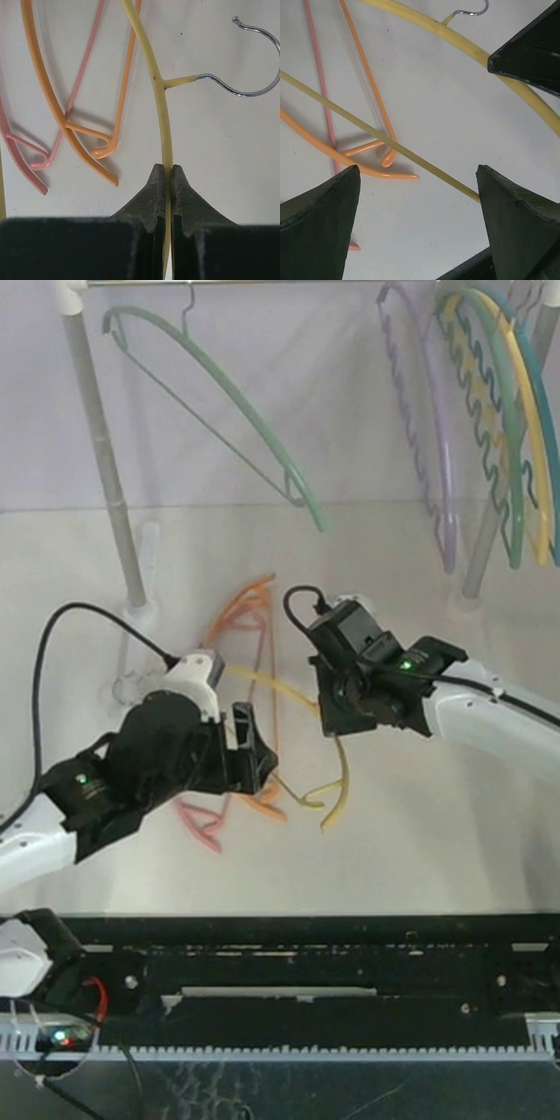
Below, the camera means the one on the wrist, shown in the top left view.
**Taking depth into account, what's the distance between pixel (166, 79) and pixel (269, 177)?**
Around 5.6 in.

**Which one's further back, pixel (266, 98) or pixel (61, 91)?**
Pixel (61, 91) is the more distant one.

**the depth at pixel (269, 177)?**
About 9.3 in from the camera.

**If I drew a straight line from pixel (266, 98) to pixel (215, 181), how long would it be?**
Straight line: 3.8 in.

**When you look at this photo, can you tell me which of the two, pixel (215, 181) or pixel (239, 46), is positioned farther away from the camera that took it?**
Pixel (215, 181) is the more distant one.

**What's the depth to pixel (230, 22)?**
Pixel (230, 22) sits about 8.3 in away.

